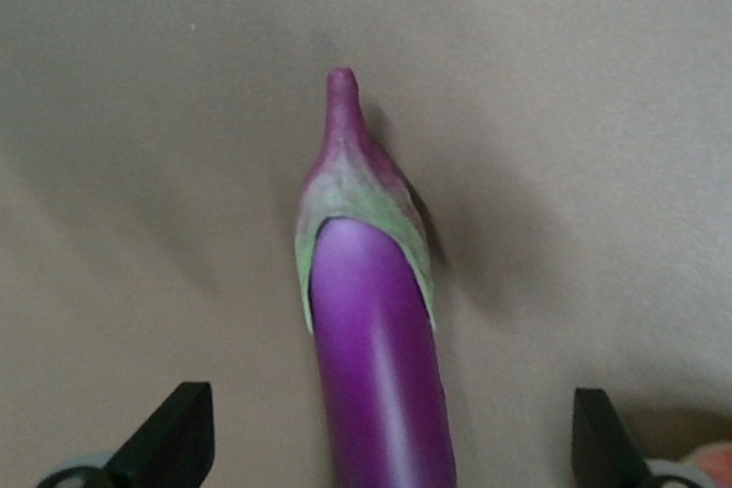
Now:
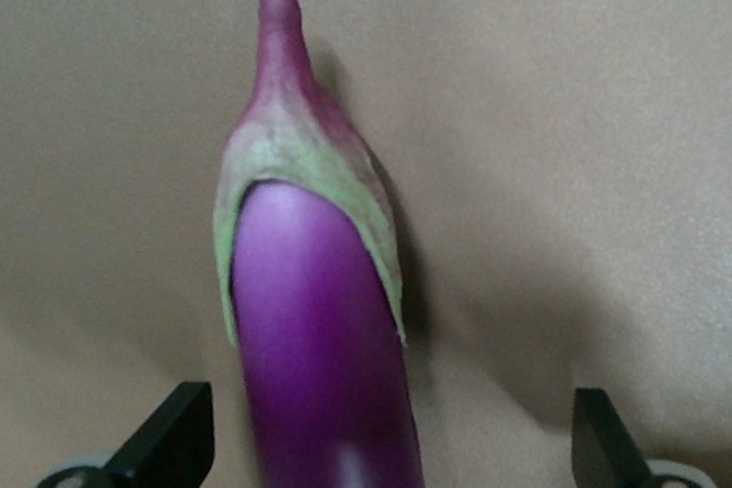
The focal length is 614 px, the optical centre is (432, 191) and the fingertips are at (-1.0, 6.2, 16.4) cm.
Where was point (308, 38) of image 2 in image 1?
[362, 103]
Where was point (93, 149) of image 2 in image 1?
[189, 176]
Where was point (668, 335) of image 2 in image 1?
[635, 322]
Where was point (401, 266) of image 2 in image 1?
[430, 267]
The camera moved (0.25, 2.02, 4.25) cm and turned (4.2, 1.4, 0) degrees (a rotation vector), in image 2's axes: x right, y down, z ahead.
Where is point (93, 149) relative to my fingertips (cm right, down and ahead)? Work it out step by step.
Match in image 1: (189, 176)
Lens distortion: small
Without the rotation = (189, 176) rotated by (-4.2, -1.4, 0) degrees = (171, 221)
Shift in x = 171 - 93 = 78 px
Pixels from centre = 171 - 432 = -261 px
Depth = (focal length * move right - pixels from centre * move ahead) / shift = (614 * 0.25 - (-261) * 4.25) / 78 = (153.5 - (-1109.25)) / 78 = 1262.75 / 78 = 16.2 cm
Right of the camera = (x - centre x) * depth / focal length = (93 - 432) * 16.2 / 614 = -8.9 cm
Down from the camera = (y - centre y) * depth / focal length = (149 - 191) * 16.2 / 614 = -1.1 cm
Offset = (right, down, depth) - fingertips = (-8.9, -1.1, 16.2) - (-1.0, 6.2, 16.4) = (-7.9, -7.3, -0.2) cm
Between the fingers? no
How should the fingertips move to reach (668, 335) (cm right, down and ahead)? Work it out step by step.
Match in image 1: (635, 322)
Lens distortion: small
Without the rotation = (635, 322) rotated by (-4.2, -1.4, 0) degrees = (622, 369)
Shift in x = 622 - 668 = -46 px
Pixels from centre = 622 - 432 = 190 px
Depth = (focal length * move right - pixels from centre * move ahead) / shift = (614 * 0.25 - 190 * 4.25) / (-46) = (153.5 - 807.5) / (-46) = -654 / (-46) = 14.2 cm
Right of the camera = (x - centre x) * depth / focal length = (668 - 432) * 14.2 / 614 = 5.5 cm
Down from the camera = (y - centre y) * depth / focal length = (335 - 191) * 14.2 / 614 = 3.3 cm
Offset = (right, down, depth) - fingertips = (5.5, 3.3, 14.2) - (-1.0, 6.2, 16.4) = (6.5, -2.9, -2.2) cm
Between the fingers? no
